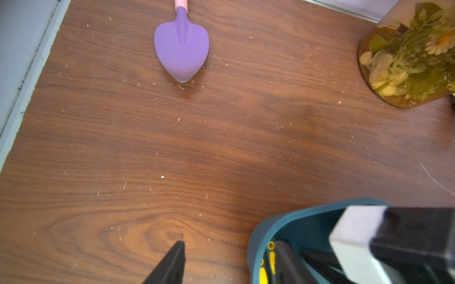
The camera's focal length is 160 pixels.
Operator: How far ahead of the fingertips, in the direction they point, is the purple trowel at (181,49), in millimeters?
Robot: 192
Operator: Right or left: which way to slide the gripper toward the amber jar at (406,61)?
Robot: right
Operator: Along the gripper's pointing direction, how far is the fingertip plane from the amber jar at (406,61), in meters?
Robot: 0.185
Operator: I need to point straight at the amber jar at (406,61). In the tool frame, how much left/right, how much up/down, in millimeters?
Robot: 242 right / 96 up
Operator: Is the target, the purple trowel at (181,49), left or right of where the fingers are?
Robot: left
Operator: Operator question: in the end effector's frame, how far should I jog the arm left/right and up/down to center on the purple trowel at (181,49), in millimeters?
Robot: 63 left / 108 up
